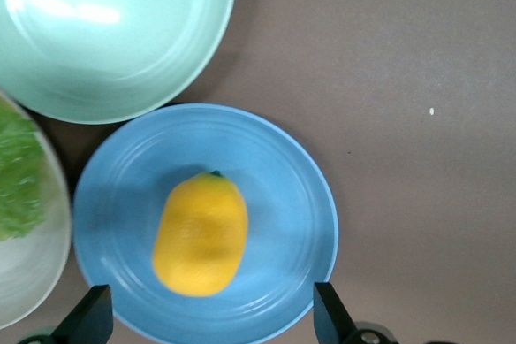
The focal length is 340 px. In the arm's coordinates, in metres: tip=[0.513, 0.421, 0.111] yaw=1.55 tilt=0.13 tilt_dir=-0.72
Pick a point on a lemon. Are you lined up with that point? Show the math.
Lemon: pixel (202, 234)
Where the gripper would land: (225, 239)
Gap right in the picture ≈ -0.013 m
Gap up in the picture ≈ 0.004 m
Picture right, in the arm's axes = (cos(yaw), sin(yaw)) = (cos(1.55), sin(1.55)) = (0.021, 1.000)
Picture up, in the arm's axes = (-sin(yaw), cos(yaw)) = (-1.000, 0.021)
Move = gap right × picture right + gap up × picture up = -0.013 × (0.021, 1.000) + 0.004 × (-1.000, 0.021) = (-0.004, -0.013) m
Goal = tip + move = (0.513, 0.421) + (-0.004, -0.013) = (0.509, 0.408) m
Length of the move = √((-0.004)² + (-0.013)²) = 0.014 m
Lined up (within 0.02 m)? 0.014 < 0.02, so yes
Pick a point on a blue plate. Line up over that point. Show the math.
Blue plate: pixel (299, 208)
Where the gripper would land: (225, 239)
Gap right in the picture ≈ 0.052 m
Gap up in the picture ≈ 0.006 m
Picture right, in the arm's axes = (cos(yaw), sin(yaw)) = (cos(1.55), sin(1.55)) = (0.021, 1.000)
Picture up, in the arm's axes = (-sin(yaw), cos(yaw)) = (-1.000, 0.021)
Move = gap right × picture right + gap up × picture up = 0.052 × (0.021, 1.000) + 0.006 × (-1.000, 0.021) = (-0.005, 0.052) m
Goal = tip + move = (0.513, 0.421) + (-0.005, 0.052) = (0.508, 0.473) m
Length of the move = √((-0.005)² + 0.052²) = 0.052 m
Already lined up (within 0.02 m)? 0.052 ≥ 0.02, so no
